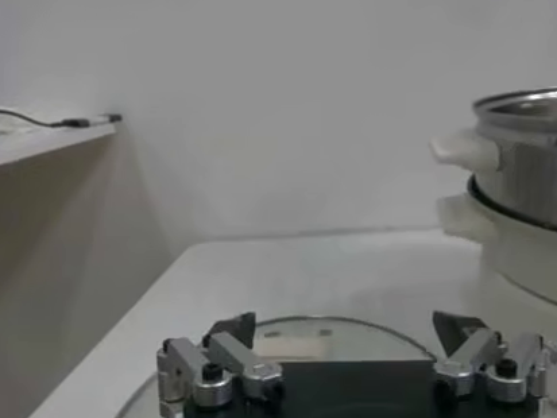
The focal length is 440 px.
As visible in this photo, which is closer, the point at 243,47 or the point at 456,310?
the point at 456,310

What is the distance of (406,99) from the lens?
2.108ft

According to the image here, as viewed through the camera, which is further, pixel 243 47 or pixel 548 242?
pixel 243 47

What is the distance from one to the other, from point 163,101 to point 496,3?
508mm

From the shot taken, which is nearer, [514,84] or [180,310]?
[180,310]

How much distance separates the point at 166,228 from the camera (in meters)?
0.768

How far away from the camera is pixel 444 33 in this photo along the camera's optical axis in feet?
1.997

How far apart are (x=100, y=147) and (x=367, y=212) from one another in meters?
0.445

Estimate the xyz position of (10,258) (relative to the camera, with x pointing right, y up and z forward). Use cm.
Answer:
(-47.5, -8.8, 83.5)

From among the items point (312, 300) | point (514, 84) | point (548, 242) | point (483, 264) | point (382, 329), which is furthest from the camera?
point (514, 84)

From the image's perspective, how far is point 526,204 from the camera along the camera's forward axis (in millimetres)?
293

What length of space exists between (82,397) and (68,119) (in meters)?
0.427

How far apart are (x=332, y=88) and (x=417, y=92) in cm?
12.6

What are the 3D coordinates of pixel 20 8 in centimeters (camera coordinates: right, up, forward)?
(-38.8, 30.3, 71.3)

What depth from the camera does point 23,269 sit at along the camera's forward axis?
0.837 metres

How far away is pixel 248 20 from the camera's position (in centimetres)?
65.4

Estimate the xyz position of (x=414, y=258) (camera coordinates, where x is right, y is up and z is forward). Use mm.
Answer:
(188, -67, 592)

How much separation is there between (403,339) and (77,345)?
683 mm

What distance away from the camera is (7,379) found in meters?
0.918

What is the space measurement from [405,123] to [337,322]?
0.340 metres

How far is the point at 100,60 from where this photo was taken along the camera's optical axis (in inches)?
28.01

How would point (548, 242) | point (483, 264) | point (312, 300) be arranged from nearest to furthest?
1. point (548, 242)
2. point (483, 264)
3. point (312, 300)

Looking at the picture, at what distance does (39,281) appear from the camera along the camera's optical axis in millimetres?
838
